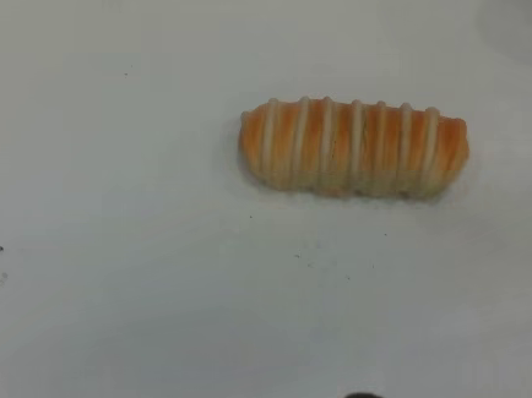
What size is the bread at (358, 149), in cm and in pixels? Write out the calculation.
Physical span ≈ 13.8 cm
Opposite edges: (239, 141), (467, 157)
Apparent span = √((467 - 239)² + (157 - 141)²) = 229 px
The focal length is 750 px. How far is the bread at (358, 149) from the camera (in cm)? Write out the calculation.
Depth = focal length · physical span / apparent span = 750 · 13.8 / 229 = 45.2 cm
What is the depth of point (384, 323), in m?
0.426
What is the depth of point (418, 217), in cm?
46.4
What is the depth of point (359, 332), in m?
0.424
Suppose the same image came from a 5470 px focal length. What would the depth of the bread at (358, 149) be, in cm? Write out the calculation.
Depth = focal length · physical span / apparent span = 5470 · 13.8 / 229 = 329.6 cm
